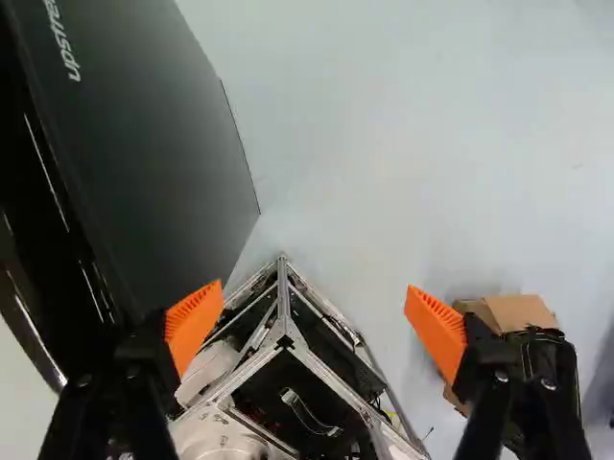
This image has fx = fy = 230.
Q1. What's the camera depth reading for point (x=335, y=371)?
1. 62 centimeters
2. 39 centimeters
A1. 1

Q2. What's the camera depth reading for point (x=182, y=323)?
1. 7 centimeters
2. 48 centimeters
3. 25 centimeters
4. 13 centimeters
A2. 4

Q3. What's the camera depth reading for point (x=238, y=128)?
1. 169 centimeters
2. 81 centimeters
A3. 2

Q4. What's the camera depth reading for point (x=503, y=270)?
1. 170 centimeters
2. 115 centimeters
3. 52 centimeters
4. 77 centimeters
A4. 2

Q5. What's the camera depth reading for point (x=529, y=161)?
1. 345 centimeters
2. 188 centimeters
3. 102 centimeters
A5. 3

